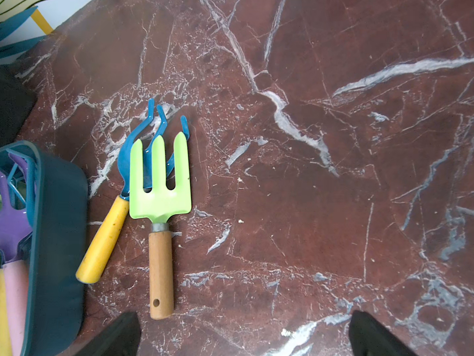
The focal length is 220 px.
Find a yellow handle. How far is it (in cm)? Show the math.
Location: (102, 246)
Opposite edges: (84, 282), (124, 200)
Size in the image = sqrt((124 - 84)^2 + (282 - 200)^2) = 91 px
Real size: about 9.9 cm
Distance = focal length * real size / size in the image = 220 * 9.9 / 91 = 23.9 cm
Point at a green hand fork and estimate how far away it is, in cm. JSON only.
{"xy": [157, 204], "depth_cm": 24.9}
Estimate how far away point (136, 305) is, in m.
0.254
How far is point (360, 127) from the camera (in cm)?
20.2
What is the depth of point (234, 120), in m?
0.247
